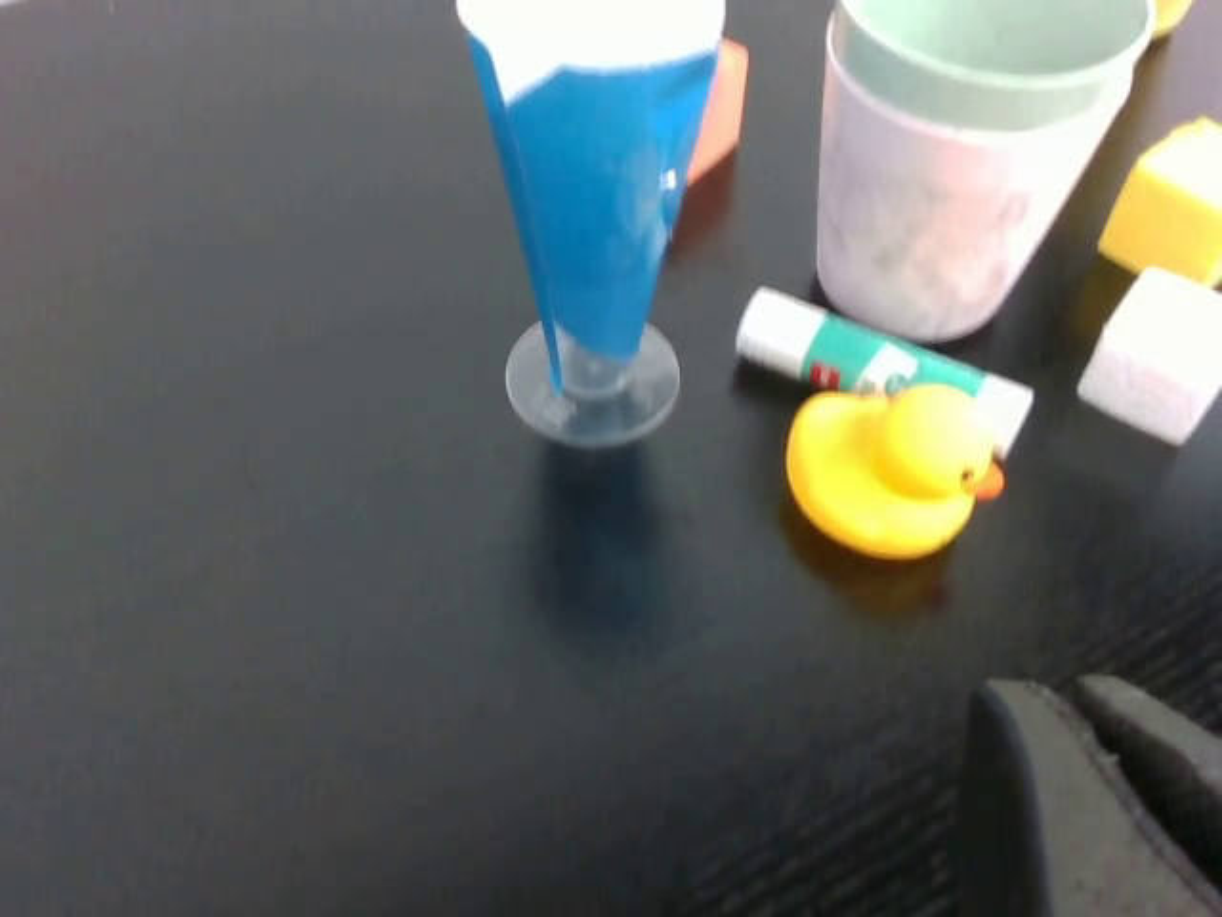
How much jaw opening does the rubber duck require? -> 2.0 inches
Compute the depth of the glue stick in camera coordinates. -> 12.8 inches
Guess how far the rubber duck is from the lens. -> 11.3 inches
